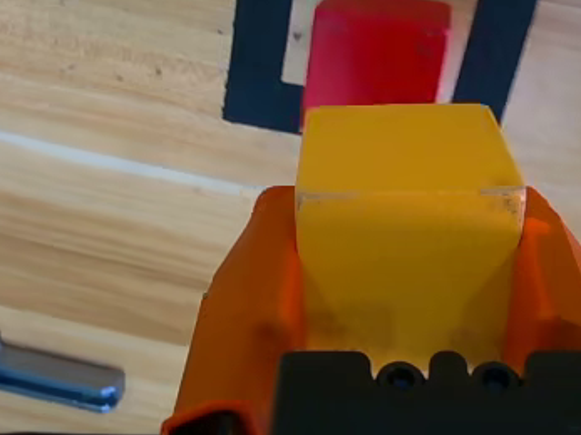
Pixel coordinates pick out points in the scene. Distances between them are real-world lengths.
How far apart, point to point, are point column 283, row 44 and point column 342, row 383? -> 0.175 m or so.
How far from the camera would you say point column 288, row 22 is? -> 0.229 m from the camera.
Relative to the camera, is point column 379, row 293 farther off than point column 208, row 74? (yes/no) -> No
